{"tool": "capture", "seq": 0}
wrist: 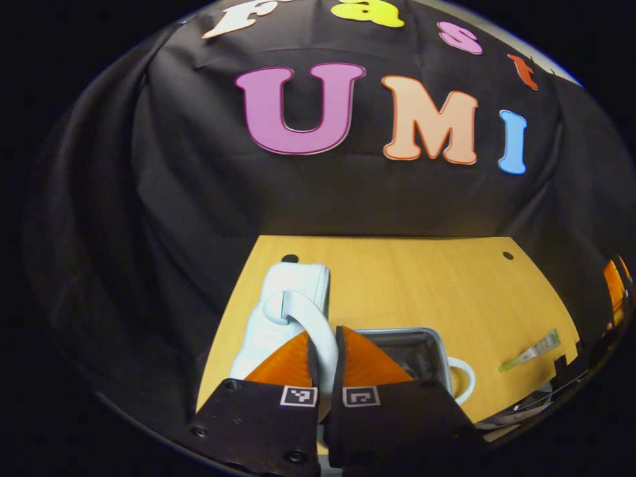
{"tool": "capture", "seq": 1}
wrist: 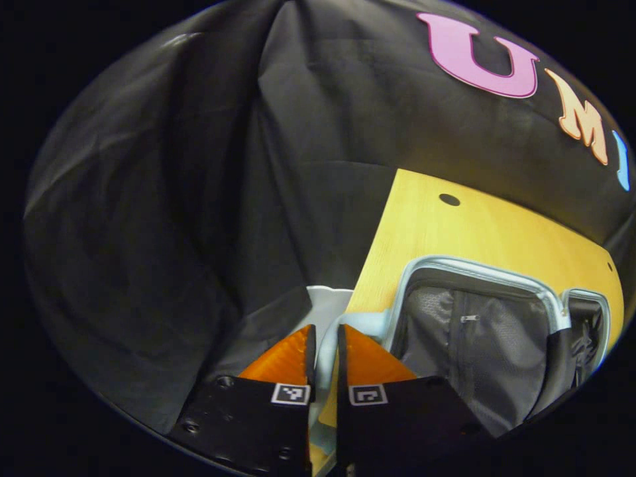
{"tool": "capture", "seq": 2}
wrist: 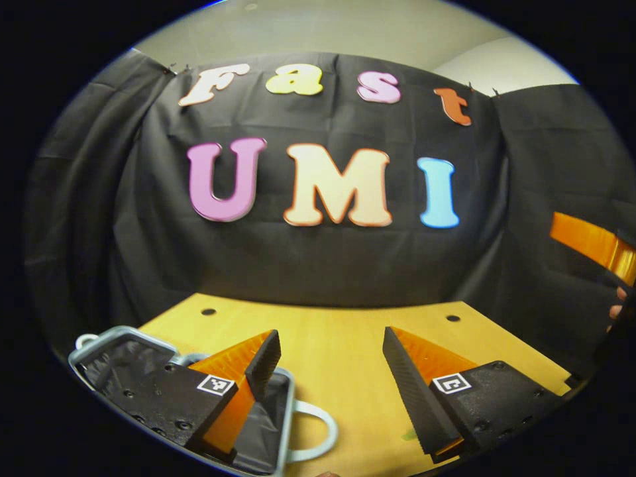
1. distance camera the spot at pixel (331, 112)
63.3 centimeters
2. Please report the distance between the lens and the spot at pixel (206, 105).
61.5 centimeters
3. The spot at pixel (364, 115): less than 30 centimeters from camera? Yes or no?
no
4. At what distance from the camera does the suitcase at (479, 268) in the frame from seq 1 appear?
17.8 centimeters
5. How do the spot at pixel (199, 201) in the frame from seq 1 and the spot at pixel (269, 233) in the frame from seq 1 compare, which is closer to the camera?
the spot at pixel (199, 201) in the frame from seq 1
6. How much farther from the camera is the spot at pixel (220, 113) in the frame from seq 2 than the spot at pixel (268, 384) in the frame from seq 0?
55.5 centimeters
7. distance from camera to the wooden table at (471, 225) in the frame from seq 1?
34.8 centimeters
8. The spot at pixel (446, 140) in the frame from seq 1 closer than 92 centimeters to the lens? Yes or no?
yes
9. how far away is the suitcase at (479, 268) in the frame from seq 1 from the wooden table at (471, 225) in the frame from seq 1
22.9 centimeters
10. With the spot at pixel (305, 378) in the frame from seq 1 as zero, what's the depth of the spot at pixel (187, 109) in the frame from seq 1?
20.5 centimeters
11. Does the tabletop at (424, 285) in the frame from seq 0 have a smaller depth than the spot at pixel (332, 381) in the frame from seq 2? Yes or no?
no
